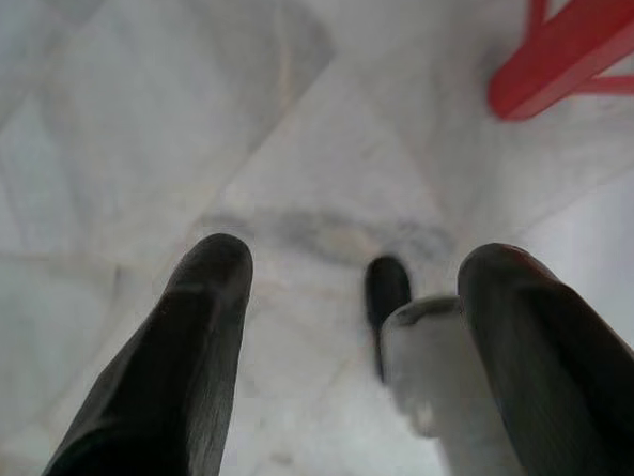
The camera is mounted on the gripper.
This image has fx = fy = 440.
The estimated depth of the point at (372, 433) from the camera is 64.0 centimetres.
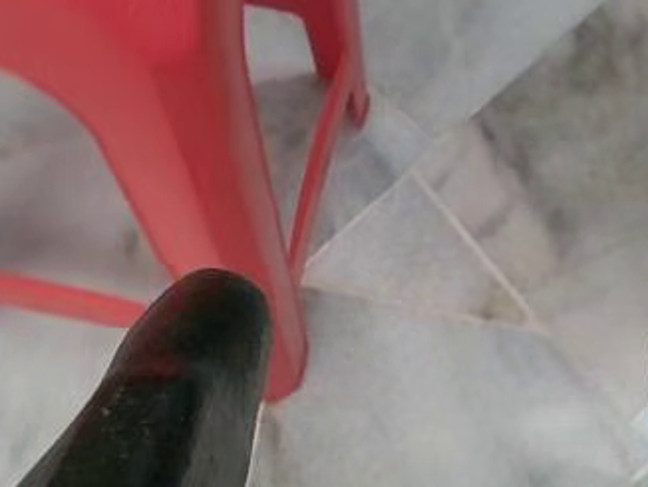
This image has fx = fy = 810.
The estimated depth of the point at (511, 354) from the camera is 70.3 centimetres.
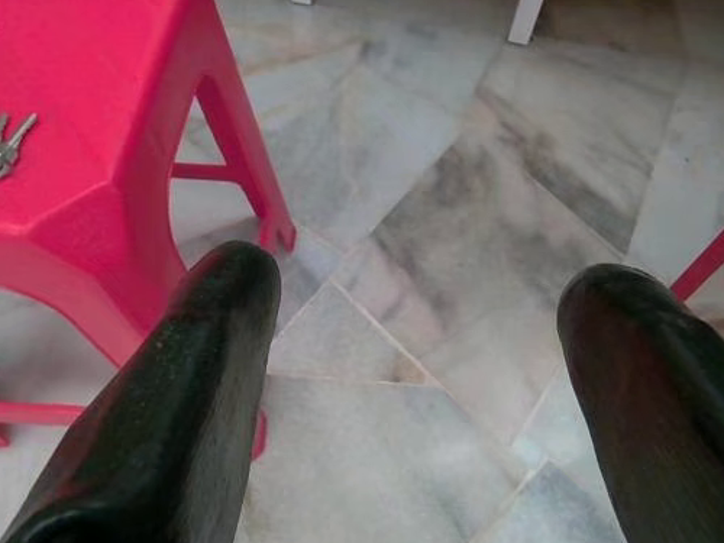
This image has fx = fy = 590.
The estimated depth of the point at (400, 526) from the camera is 65.5 centimetres.
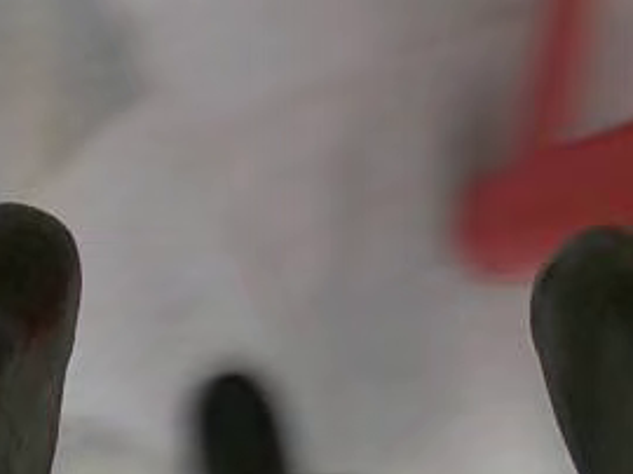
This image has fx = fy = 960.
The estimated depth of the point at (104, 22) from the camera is 65.2 centimetres.
